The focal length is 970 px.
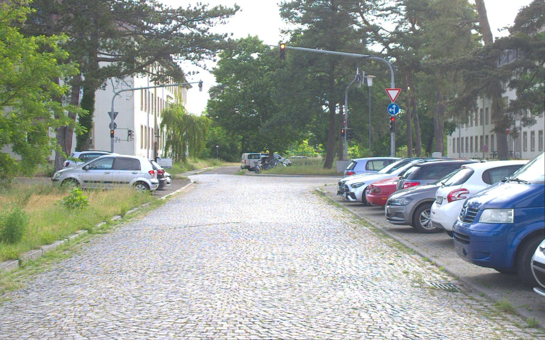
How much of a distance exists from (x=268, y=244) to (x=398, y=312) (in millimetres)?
6786

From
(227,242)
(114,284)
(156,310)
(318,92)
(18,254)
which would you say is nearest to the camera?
(156,310)

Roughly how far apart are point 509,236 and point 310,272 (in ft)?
8.83

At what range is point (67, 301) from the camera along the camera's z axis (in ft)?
34.4

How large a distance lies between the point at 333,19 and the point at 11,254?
6388cm

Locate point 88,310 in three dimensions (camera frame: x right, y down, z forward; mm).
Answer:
(-1803, 1422, 9626)

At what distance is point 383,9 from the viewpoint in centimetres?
7426

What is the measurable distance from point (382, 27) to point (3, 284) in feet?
209

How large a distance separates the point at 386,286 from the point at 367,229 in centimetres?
905

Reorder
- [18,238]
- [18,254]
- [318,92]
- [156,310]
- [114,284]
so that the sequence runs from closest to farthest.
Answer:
[156,310] < [114,284] < [18,254] < [18,238] < [318,92]

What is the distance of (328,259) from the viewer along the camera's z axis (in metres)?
14.2

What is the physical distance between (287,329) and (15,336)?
235 cm

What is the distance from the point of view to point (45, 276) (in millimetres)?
12710

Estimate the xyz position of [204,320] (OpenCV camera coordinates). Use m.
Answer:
(-0.61, 1.41, 8.95)

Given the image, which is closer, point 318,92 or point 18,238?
point 18,238

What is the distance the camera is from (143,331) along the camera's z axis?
8421 millimetres

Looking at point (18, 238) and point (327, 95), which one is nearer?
point (18, 238)

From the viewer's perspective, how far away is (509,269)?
37.8 feet

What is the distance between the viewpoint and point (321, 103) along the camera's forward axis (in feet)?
247

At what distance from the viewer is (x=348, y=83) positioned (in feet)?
256

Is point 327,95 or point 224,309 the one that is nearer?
point 224,309

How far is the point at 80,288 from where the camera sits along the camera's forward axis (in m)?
11.6

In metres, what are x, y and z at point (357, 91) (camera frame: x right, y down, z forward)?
(6.74, -5.76, 75.12)
